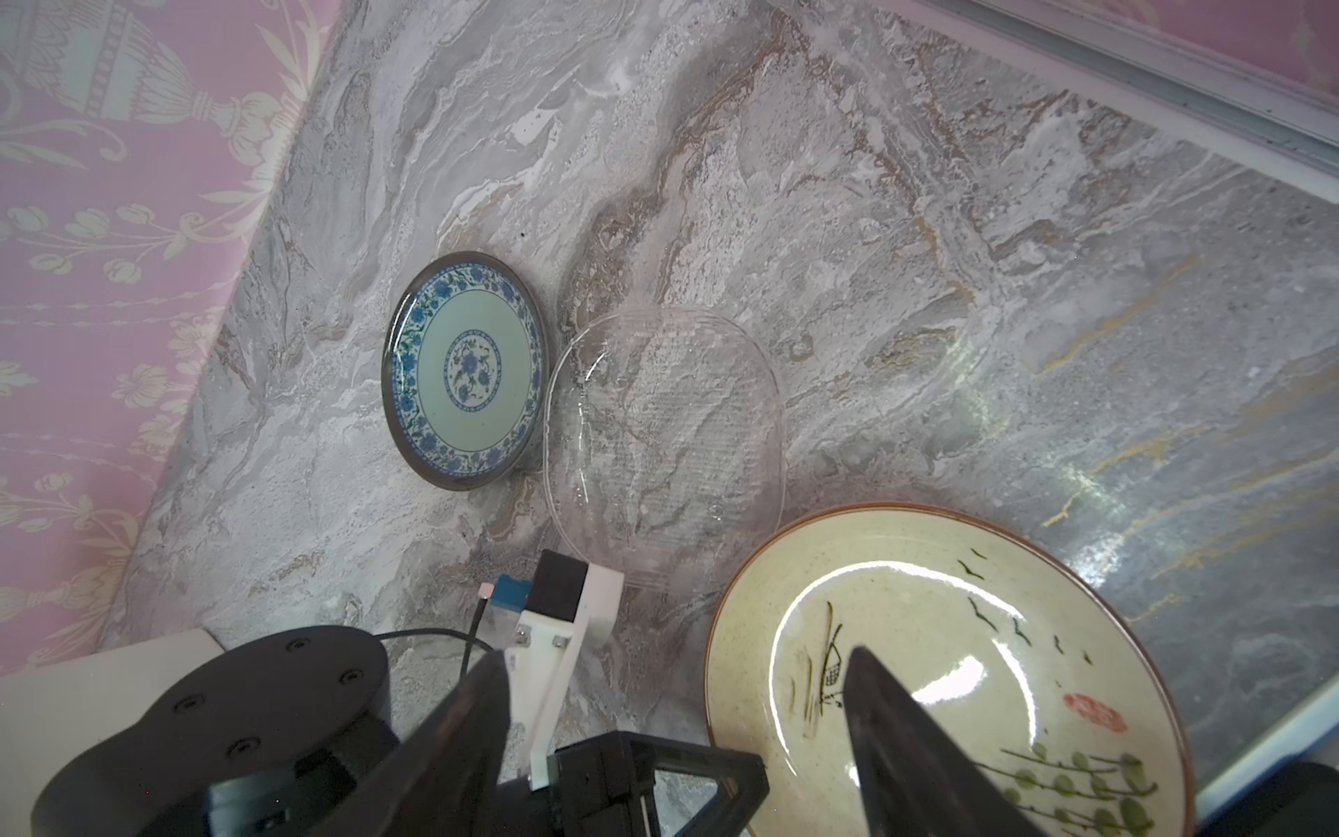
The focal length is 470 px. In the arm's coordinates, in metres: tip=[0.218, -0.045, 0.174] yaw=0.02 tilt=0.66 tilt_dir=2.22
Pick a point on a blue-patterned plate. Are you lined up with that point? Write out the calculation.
Blue-patterned plate: pixel (468, 371)
Spot straight below the gripper: (786, 542)
Error right in the picture ≈ -0.227 m
Error up in the picture ≈ 0.088 m
Picture right, in the arm's axes = (cos(yaw), sin(yaw)) = (cos(0.02), sin(0.02)) = (1.000, 0.020)
Picture up, in the arm's axes = (-sin(yaw), cos(yaw)) = (-0.020, 1.000)
Move = error right × picture right + error up × picture up = -0.227 × (1.000, 0.020) + 0.088 × (-0.020, 1.000) = (-0.229, 0.083) m
Goal = tip + move = (0.218, -0.045) + (-0.229, 0.083) = (-0.011, 0.038) m
Distance to move = √((-0.229)² + 0.083²) = 0.244 m
Lined up (within 0.02 m)? 0.244 ≥ 0.02, so no
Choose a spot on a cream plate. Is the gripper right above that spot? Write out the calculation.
Cream plate: pixel (943, 653)
Spot straight below the gripper: (786, 542)
Error right in the picture ≈ 0.064 m
Error up in the picture ≈ -0.049 m
Picture right, in the arm's axes = (cos(yaw), sin(yaw)) = (cos(0.02), sin(0.02)) = (1.000, 0.020)
Picture up, in the arm's axes = (-sin(yaw), cos(yaw)) = (-0.020, 1.000)
Move = error right × picture right + error up × picture up = 0.064 × (1.000, 0.020) + (-0.049) × (-0.020, 1.000) = (0.065, -0.048) m
Goal = tip + move = (0.218, -0.045) + (0.065, -0.048) = (0.283, -0.093) m
Distance to move = √(0.065² + (-0.048)²) = 0.081 m
Lined up (within 0.02 m)? 0.081 ≥ 0.02, so no
